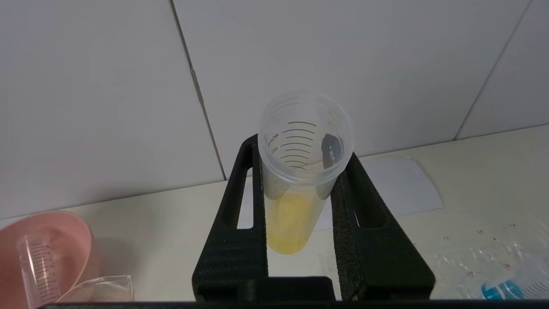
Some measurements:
[request] What's the camera depth reading for the empty-looking graduated tube at (38, 268)? Roughly is fine.
[reply] 32 cm
[request] depth from camera for point (171, 171)
Roughly is fine.
[reply] 42 cm
[request] Camera distance of point (199, 227)? Roughly is fine.
[reply] 40 cm
[request] Could you tell me how far apart point (171, 171) and the empty-looking graduated tube at (38, 268) really are? Roughly is fine.
[reply] 19 cm
[request] What distance is there between point (199, 227) and point (160, 265)? Roughly is fine.
[reply] 7 cm
[request] Estimate the camera's range to point (396, 234). Roughly is fine.
[reply] 7 cm
